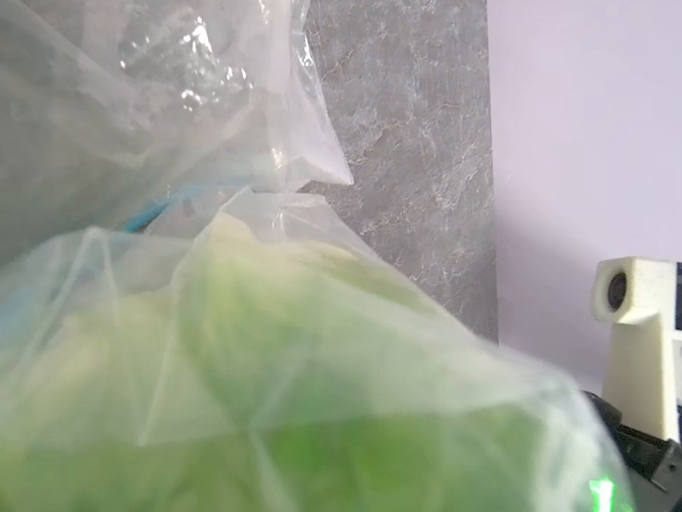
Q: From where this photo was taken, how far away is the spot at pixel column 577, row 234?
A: Roughly 0.589 m
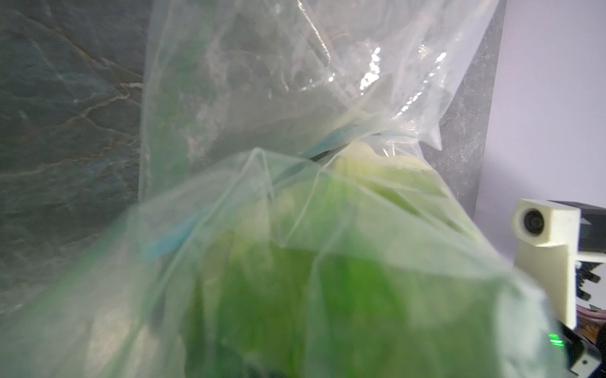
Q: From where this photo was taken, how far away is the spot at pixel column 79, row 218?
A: Roughly 0.097 m
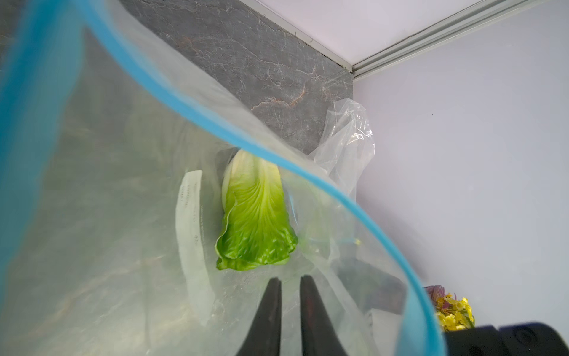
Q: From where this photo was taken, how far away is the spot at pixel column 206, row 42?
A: Roughly 0.325 m
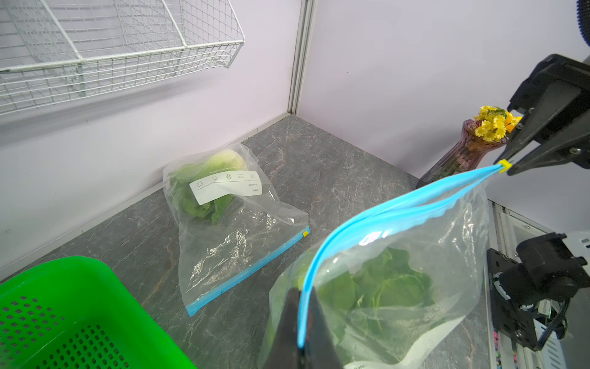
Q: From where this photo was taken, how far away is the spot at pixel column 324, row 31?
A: Roughly 0.706 m
